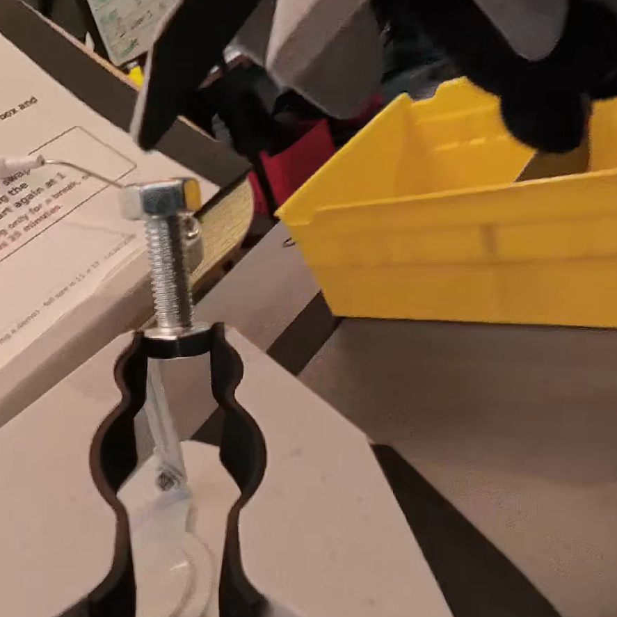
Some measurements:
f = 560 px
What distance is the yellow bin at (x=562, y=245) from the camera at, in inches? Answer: 13.9 in.
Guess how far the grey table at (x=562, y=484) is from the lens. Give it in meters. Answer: The camera is 0.293 m from the grey table at (x=562, y=484).
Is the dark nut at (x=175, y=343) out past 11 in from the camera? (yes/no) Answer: no
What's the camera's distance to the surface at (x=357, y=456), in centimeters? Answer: Looks like 9.3 cm.
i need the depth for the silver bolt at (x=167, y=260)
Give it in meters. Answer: Close to 0.130 m.
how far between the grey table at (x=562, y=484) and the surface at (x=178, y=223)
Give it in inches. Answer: My estimate is 9.6 in.
